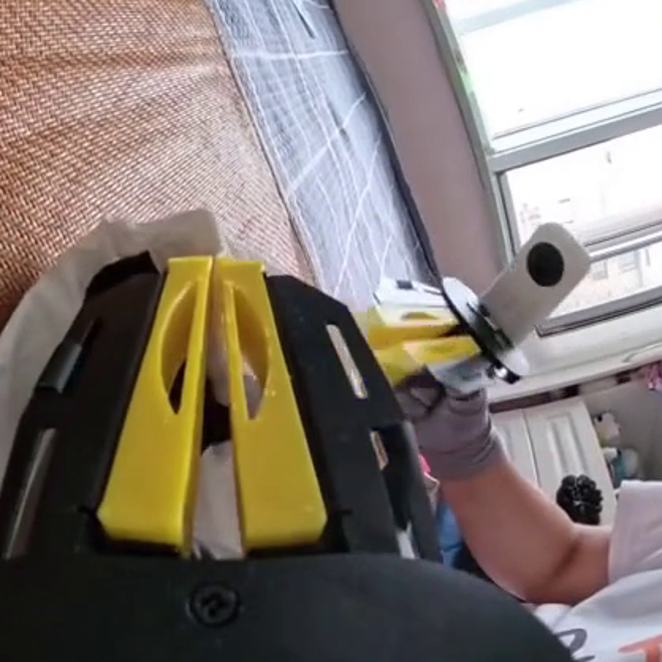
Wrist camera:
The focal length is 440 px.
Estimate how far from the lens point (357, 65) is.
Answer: That's 129.2 in.
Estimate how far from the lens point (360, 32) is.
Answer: That's 123.9 in.
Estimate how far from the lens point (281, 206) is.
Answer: That's 37.5 in.
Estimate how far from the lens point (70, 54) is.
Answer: That's 14.4 in.
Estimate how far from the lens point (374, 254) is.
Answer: That's 83.0 in.
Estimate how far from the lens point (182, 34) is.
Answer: That's 24.5 in.
